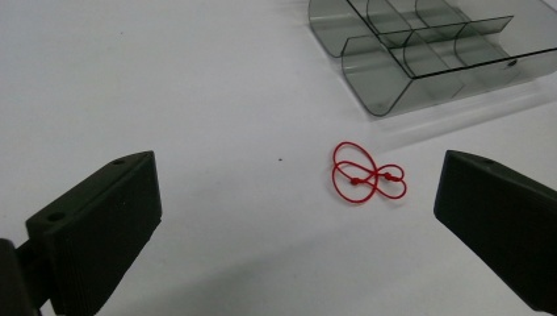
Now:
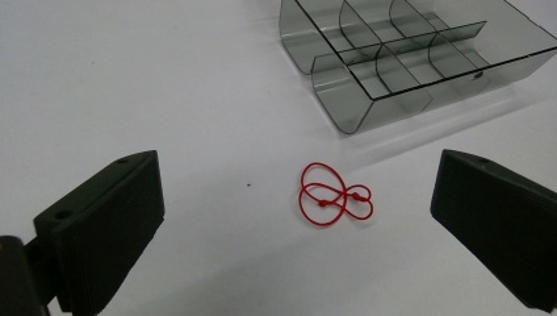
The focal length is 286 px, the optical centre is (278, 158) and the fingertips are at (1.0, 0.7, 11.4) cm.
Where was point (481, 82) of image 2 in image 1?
[512, 72]
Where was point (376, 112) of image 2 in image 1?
[410, 94]
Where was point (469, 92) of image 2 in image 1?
[495, 85]
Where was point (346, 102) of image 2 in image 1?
[377, 84]
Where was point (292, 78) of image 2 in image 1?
[320, 60]
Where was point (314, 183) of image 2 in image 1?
[346, 162]
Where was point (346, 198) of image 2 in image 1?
[377, 178]
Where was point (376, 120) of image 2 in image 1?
[406, 104]
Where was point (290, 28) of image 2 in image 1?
[321, 11]
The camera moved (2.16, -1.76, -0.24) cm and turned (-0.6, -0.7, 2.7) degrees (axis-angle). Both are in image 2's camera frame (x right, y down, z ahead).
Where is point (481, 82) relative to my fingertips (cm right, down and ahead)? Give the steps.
Same point in image 1: (512, 72)
Lens distortion: small
Without the rotation = (512, 72) rotated by (0.6, 0.7, -2.7) degrees = (514, 57)
Parallax in x = 514 - 481 = 33 px
Pixels from centre = 514 - 278 = 236 px
Depth = (focal length · move right - pixels from centre · move ahead) / parallax = (286 · 2.16 - 236 · (-0.24)) / 33 = (617.76 - (-56.64)) / 33 = 674.4 / 33 = 20.4 cm
Right of the camera ≈ 14.6 cm
Down from the camera ≈ -5.5 cm
From the fingertips = (right, down, depth) - fingertips = (14.6, -5.5, 20.4) - (1.0, 0.7, 11.4) = (13.6, -6.2, 9.0) cm
Between the fingers? no
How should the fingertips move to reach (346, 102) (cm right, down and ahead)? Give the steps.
Same point in image 1: (377, 84)
Lens distortion: small
Without the rotation = (377, 84) rotated by (0.6, 0.7, -2.7) degrees = (378, 76)
Parallax in x = 378 - 346 = 32 px
Pixels from centre = 378 - 278 = 100 px
Depth = (focal length · move right - pixels from centre · move ahead) / parallax = (286 · 2.16 - 100 · (-0.24)) / 32 = (617.76 - (-24)) / 32 = 641.76 / 32 = 20.1 cm
Right of the camera = (x - centre x) · depth / focal length = (346 - 278) · 20.1 / 286 = 4.8 cm
Down from the camera = (y - centre y) · depth / focal length = (102 - 158) · 20.1 / 286 = -3.9 cm
From the fingertips = (right, down, depth) - fingertips = (4.8, -3.9, 20.1) - (1.0, 0.7, 11.4) = (3.8, -4.6, 8.7) cm
Between the fingers? no
